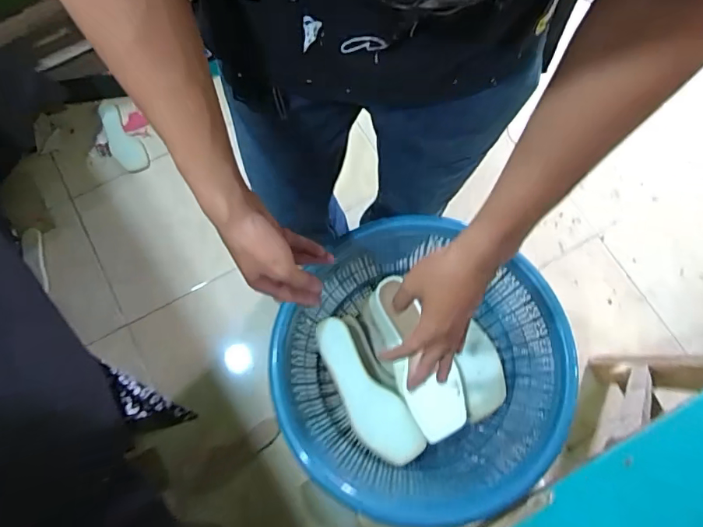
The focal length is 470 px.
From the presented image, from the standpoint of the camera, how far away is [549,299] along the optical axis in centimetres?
62.8

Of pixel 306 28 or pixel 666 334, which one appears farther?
pixel 666 334

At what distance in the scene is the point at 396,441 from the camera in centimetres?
70.2

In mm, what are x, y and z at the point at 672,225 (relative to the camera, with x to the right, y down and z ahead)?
(931, -112, 1334)

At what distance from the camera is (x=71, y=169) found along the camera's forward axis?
136.3cm

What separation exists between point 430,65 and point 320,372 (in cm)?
47.8

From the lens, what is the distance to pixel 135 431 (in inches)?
44.85

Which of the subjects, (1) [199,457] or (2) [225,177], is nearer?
(2) [225,177]

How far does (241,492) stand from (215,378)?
0.28m

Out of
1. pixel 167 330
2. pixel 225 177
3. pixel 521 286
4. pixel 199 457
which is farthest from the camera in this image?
pixel 167 330

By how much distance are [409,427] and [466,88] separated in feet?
1.61

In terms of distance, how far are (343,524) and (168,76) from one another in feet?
3.55

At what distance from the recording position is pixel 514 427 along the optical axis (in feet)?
2.18

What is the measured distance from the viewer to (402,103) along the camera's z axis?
465 millimetres

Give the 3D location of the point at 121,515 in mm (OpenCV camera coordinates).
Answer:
(-372, 410, 780)

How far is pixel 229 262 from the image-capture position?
1.27m

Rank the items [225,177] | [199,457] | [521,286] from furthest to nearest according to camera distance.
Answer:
[199,457] → [521,286] → [225,177]

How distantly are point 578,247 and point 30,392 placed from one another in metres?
1.30

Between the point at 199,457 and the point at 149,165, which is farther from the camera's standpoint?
the point at 149,165

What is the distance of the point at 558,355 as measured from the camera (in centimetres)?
60.9

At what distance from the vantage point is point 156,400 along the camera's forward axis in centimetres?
119.2

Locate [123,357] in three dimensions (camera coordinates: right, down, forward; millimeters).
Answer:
(-581, 239, 1219)

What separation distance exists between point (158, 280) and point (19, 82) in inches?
22.63
